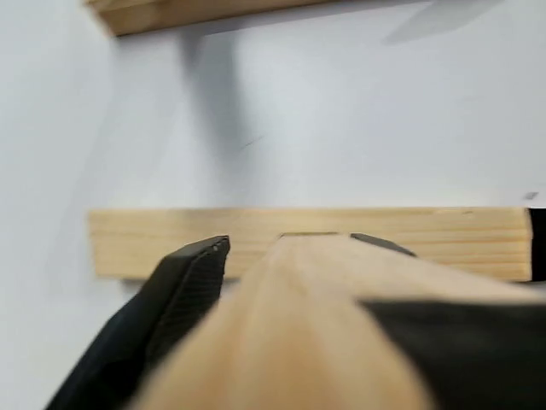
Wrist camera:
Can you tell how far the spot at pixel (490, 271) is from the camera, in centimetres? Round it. About 11 cm
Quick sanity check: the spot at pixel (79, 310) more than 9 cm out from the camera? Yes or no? Yes
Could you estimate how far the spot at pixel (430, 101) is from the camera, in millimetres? About 135 mm
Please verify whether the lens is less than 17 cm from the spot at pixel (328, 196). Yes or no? Yes
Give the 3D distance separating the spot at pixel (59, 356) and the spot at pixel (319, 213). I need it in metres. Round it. About 0.15 m
